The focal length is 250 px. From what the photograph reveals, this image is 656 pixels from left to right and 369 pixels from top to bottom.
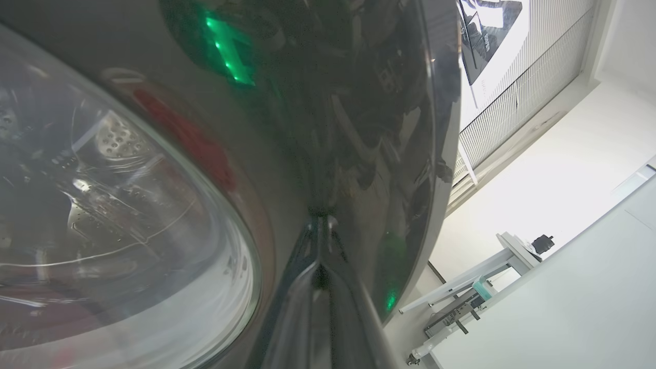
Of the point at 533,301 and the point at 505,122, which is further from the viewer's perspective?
the point at 505,122

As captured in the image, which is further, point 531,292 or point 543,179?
point 543,179

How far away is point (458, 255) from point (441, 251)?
0.156 m

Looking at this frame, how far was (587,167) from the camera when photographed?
179.4 centimetres

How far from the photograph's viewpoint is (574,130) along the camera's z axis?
193.1 centimetres

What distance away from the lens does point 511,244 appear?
1191mm

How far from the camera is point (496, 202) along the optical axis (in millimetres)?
2147

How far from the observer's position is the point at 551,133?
2.032 meters

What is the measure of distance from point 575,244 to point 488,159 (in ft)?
4.873

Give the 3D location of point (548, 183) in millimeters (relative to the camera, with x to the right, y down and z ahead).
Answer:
(1755, -10, 1938)

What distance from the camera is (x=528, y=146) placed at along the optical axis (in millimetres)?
2120

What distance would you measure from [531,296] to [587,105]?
1862 millimetres

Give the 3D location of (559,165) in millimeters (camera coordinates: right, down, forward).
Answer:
(1837, -155, 1925)

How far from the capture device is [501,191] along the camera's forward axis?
215.6cm

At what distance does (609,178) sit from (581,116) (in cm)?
55.3

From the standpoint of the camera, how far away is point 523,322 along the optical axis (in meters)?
1.010
